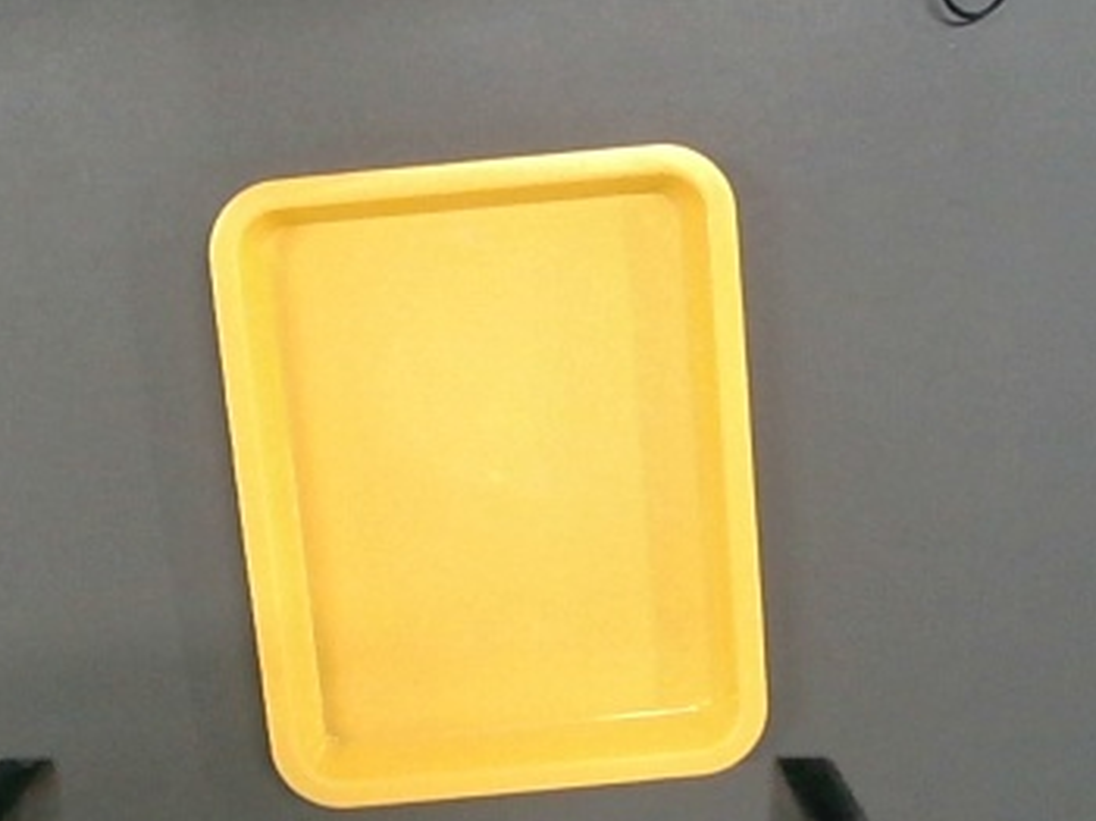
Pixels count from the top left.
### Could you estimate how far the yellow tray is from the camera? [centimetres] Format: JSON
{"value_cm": 64.6}

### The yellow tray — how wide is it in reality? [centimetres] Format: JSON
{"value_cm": 26.4}

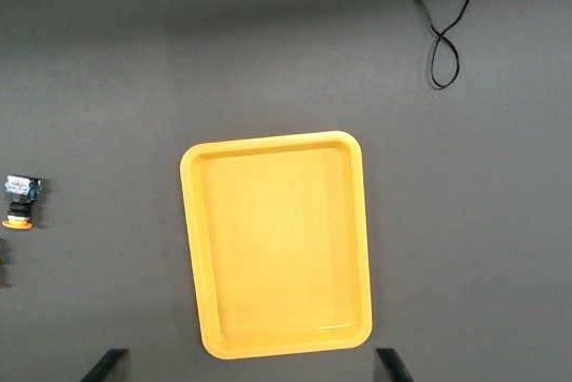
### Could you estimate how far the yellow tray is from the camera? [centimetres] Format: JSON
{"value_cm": 64.6}

